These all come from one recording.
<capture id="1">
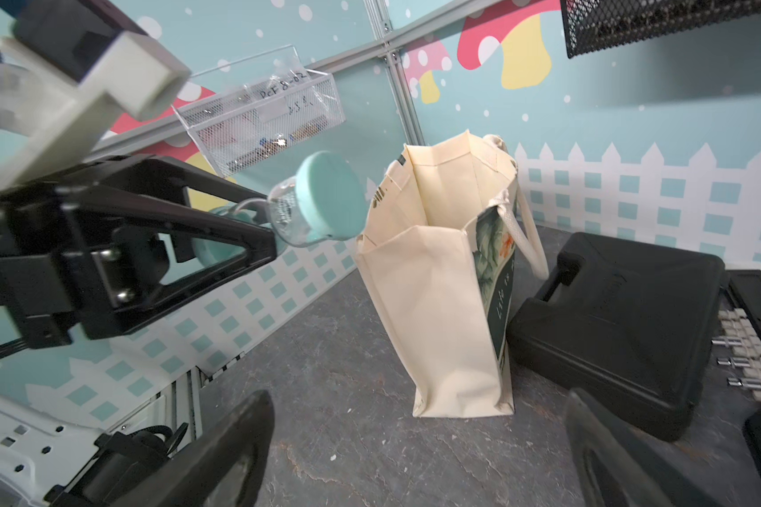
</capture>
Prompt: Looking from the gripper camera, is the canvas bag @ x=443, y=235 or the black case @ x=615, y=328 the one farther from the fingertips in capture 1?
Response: The black case.

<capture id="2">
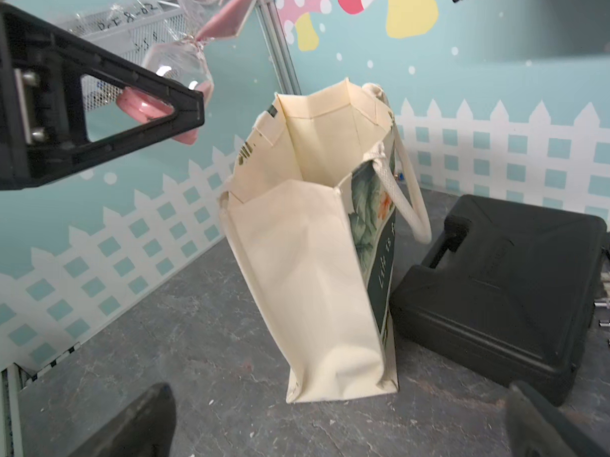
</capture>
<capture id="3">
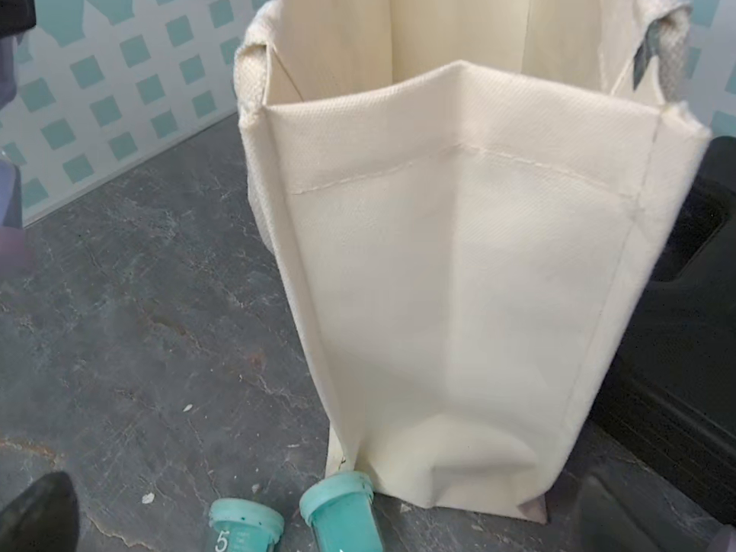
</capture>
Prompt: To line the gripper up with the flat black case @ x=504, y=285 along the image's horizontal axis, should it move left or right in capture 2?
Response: Right.

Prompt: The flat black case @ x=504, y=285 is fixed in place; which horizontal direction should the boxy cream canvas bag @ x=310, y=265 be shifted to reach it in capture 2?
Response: Right.

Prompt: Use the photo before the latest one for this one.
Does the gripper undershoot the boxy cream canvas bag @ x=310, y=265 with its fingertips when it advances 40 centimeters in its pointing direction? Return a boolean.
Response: False

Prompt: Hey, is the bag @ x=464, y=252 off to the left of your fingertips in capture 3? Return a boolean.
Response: False

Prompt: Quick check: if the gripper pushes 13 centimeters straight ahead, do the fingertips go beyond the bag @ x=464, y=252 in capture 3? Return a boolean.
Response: True

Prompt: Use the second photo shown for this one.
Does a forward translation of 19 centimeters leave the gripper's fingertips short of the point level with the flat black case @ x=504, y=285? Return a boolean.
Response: True

